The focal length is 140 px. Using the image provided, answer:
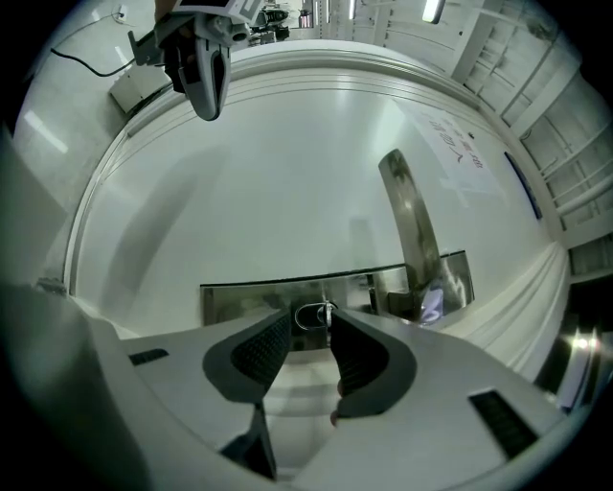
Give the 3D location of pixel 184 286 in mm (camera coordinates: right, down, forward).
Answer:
(-155, 56, 144)

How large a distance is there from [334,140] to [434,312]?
245 millimetres

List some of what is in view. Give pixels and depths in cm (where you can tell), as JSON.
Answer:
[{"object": "key", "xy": [325, 311]}, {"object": "lock plate", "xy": [240, 298], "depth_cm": 13.4}]

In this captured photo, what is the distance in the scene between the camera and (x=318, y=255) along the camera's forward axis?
15.1 cm

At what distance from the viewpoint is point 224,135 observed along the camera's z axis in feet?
0.71

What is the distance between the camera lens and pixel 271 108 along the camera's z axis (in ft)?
0.78

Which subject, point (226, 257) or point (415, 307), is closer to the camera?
point (415, 307)

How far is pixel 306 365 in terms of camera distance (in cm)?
11.2

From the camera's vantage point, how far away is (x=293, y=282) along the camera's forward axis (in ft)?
0.45

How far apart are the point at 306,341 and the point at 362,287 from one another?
0.248 feet

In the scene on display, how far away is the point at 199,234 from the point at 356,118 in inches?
12.92

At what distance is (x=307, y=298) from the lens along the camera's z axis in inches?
5.29

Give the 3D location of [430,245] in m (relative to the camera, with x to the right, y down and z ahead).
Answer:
(0.080, 0.003, 0.078)

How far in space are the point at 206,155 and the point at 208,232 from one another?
0.16 meters

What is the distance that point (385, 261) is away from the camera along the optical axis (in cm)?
14.7

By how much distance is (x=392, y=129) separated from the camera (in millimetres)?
210

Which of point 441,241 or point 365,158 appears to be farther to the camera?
point 365,158

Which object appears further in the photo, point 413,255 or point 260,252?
point 260,252
